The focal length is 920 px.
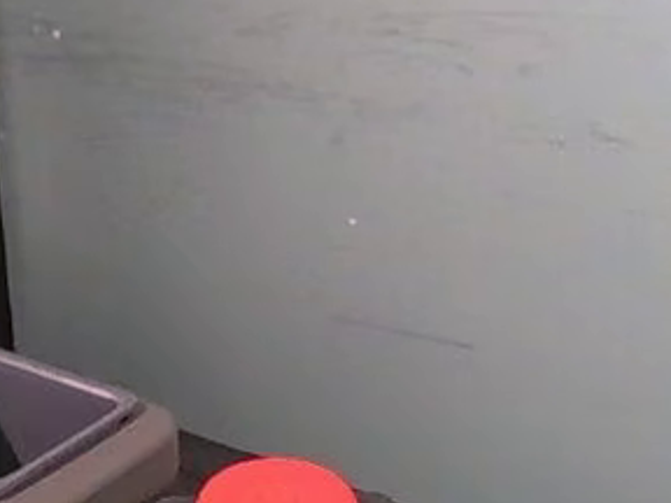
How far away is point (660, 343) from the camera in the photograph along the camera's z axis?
2.318 ft

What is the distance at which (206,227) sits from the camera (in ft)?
2.789

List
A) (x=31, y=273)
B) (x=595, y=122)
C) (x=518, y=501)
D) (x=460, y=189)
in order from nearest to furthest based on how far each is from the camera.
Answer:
(x=595, y=122) → (x=460, y=189) → (x=518, y=501) → (x=31, y=273)

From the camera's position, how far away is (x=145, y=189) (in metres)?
0.868

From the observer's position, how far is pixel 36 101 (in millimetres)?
899

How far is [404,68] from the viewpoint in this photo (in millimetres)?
723

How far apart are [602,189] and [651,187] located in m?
0.032

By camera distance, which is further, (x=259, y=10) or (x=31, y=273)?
(x=31, y=273)

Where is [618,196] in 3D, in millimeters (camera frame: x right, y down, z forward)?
(200, -40, 686)

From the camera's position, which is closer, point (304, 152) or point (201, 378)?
point (304, 152)

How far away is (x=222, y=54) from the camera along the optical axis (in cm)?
78.8

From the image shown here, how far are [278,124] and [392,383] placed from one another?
0.244 metres

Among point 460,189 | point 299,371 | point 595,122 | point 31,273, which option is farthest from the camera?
point 31,273

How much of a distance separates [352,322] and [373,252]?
7.0 centimetres

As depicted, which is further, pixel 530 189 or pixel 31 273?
pixel 31 273

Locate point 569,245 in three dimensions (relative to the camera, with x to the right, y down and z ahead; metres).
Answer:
(0.171, -0.006, 0.711)

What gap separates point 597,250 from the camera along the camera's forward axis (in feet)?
2.311

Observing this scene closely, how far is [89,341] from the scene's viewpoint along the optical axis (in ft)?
3.150

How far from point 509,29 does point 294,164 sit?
213mm

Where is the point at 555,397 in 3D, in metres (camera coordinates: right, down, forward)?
(0.169, 0.112, 0.754)

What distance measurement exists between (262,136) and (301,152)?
0.040 m

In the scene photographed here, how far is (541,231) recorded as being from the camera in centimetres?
71.8

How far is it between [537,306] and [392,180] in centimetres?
14.8
